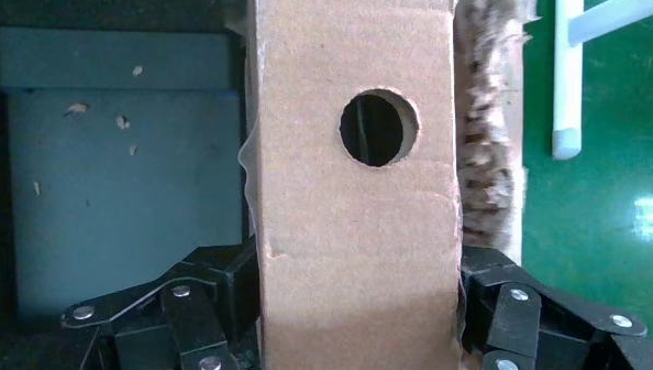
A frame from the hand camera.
Tell me the distance from the viewpoint to point (382,53). Answer in cm.
Answer:
12 cm
Say which is nearer to the lens: point (198,225) or point (584,322).
Answer:
point (584,322)
For this image, determine the depth of point (408,44). Answer in cm.
Answer:
12 cm
Compare point (368,155) with point (129,257): which one is closer to the camera?
Answer:
point (368,155)
Checking: how far is point (310,336) from my camera right now? Answer in cm.
Answer:
12 cm
